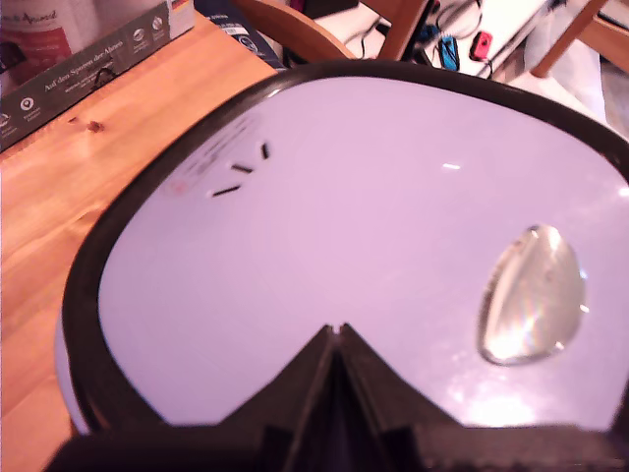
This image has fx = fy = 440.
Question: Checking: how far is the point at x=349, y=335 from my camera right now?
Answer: Depth: 121 mm.

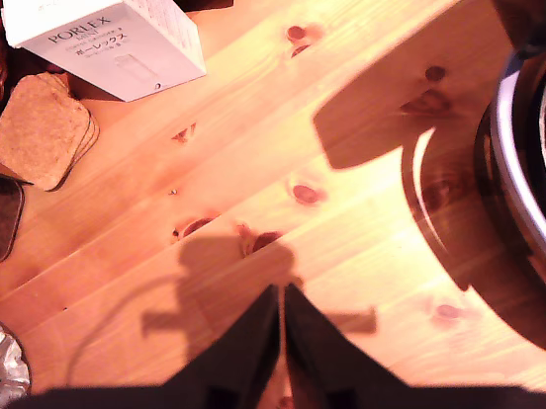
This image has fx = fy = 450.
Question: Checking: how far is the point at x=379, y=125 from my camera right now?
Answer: Depth: 268 mm.

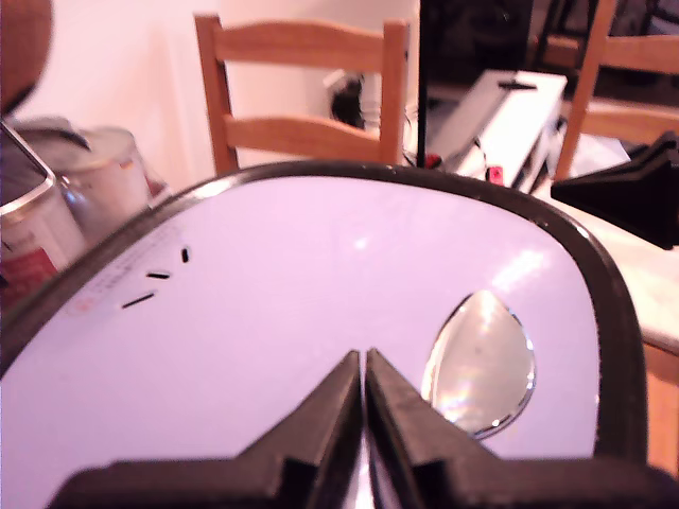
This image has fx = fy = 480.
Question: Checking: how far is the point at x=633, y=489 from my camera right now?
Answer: Depth: 52 mm.

